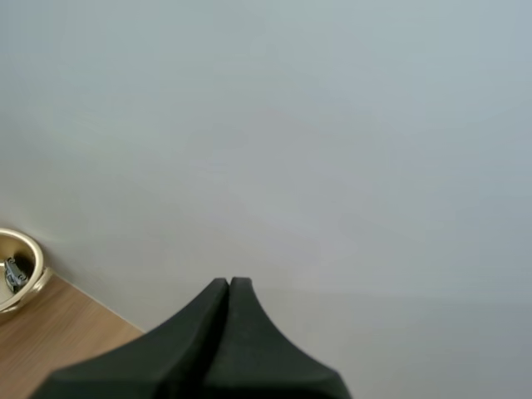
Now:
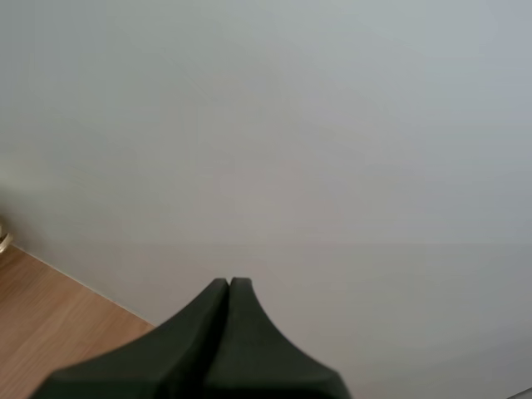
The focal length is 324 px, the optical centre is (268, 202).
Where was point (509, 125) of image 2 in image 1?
out of view
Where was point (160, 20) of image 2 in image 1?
[187, 15]
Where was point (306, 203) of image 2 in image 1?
[386, 244]
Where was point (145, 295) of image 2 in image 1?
hidden
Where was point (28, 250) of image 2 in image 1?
[72, 282]
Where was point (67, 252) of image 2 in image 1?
[109, 285]
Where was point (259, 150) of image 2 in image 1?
[322, 177]
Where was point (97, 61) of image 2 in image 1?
[119, 77]
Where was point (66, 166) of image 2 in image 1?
[99, 197]
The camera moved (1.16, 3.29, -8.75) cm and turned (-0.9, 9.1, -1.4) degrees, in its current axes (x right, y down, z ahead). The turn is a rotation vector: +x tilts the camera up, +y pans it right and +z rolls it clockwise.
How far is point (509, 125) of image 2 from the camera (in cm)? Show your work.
Same point in image 1: out of view, so can't triangulate
Depth by eye ≈ 28.2 cm
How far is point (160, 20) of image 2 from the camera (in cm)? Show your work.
Same point in image 1: (187, 15)
Lens distortion: small
Without the rotation = (187, 15) rotated by (0.9, -9.1, 1.4) degrees = (134, -5)
Disparity in x = 134 - 160 = -26 px
Pixels from centre = 134 - 268 = -134 px
Depth = (focal length × move right - pixels from centre × move ahead) / disparity = (324 × 1.16 - (-134) × (-8.75)) / (-26) = (375.84 - 1172.5) / (-26) = -796.66 / (-26) = 30.6 cm
